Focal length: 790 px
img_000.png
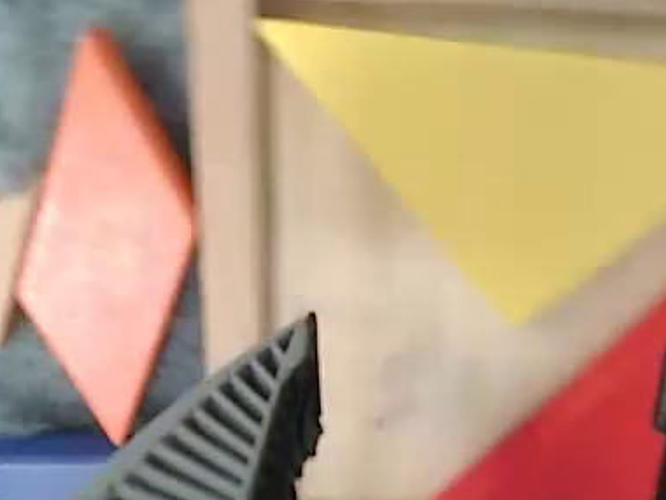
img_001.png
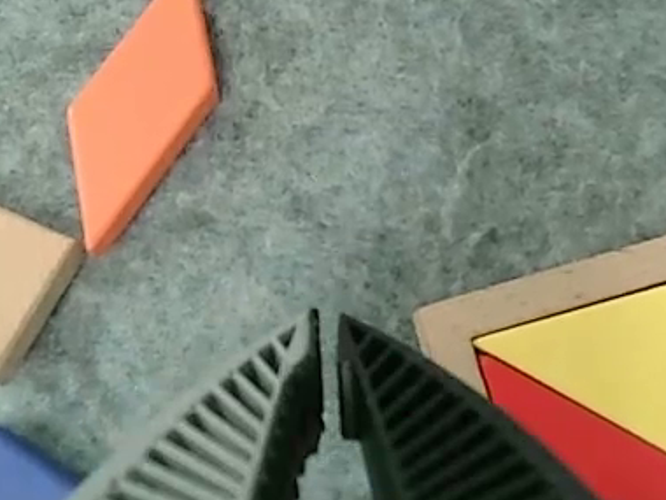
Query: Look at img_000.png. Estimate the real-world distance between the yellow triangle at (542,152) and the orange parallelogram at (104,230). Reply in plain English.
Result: The distance of the yellow triangle at (542,152) from the orange parallelogram at (104,230) is about 7.6cm.
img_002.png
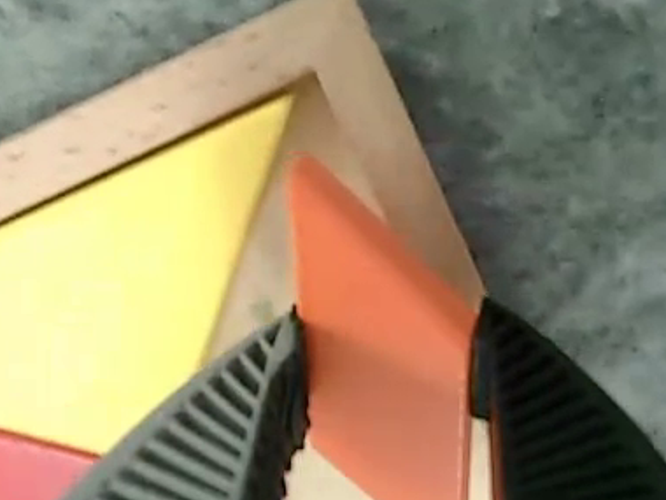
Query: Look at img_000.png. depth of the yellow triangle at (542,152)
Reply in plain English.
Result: By my estimate, the yellow triangle at (542,152) is 13.5cm from the camera.
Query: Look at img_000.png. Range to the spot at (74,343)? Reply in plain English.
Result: Looking through the camera, the spot at (74,343) is about 14.5cm away.
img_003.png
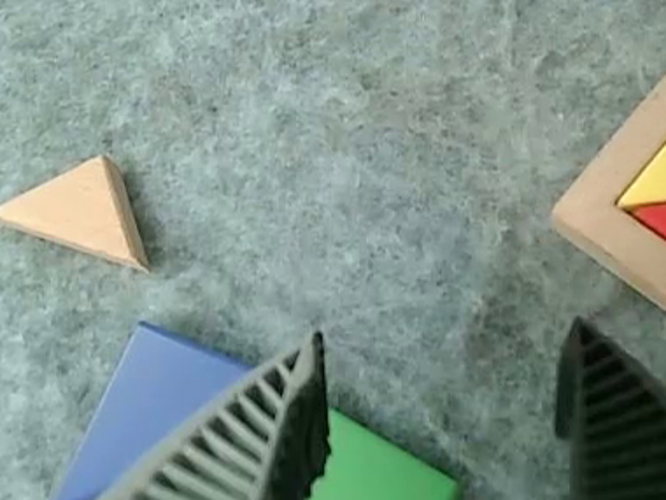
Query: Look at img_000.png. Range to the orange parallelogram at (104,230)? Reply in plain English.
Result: Looking through the camera, the orange parallelogram at (104,230) is about 13.9cm away.
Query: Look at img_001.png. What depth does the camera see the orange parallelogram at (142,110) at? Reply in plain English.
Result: The orange parallelogram at (142,110) lies at roughly 18.5cm from the camera.
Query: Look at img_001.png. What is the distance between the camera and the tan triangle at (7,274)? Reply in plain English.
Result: The image puts the tan triangle at (7,274) at a depth of 17.7cm.
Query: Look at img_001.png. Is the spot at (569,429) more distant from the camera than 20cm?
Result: No.
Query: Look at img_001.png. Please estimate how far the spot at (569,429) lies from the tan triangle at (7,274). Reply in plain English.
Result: The segment joining the spot at (569,429) and the tan triangle at (7,274) has a length of 12.3cm.
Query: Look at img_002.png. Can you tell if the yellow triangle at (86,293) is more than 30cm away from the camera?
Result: No.
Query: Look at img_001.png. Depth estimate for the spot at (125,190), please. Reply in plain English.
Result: Relative to the camera, the spot at (125,190) sits at a depth of 17.9cm.
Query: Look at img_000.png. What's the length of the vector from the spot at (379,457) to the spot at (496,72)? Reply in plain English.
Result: A string stretched from the spot at (379,457) to the spot at (496,72) would measure 8.0cm.
